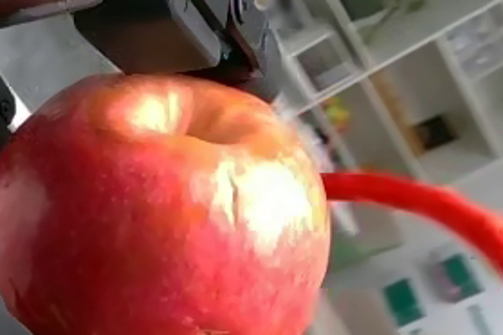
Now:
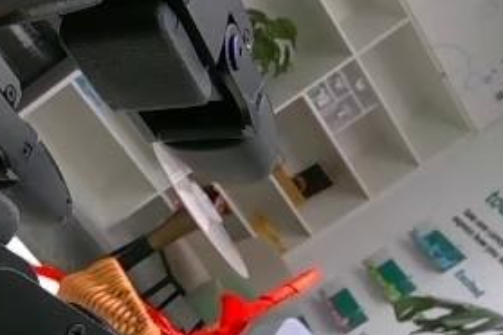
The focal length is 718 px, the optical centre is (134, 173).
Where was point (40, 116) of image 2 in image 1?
hidden
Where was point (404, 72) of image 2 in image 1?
out of view
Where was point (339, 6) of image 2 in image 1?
out of view
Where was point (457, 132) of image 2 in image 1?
out of view
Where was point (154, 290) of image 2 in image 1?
hidden
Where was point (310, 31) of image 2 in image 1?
out of view
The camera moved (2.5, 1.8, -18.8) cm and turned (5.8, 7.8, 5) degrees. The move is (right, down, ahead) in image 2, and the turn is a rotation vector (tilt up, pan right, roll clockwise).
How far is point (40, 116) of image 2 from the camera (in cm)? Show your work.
Match in image 1: hidden, so can't triangulate
Depth by eye ~ 374.8 cm
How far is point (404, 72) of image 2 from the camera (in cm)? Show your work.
Match in image 1: out of view, so can't triangulate
Depth by eye ~ 376.9 cm
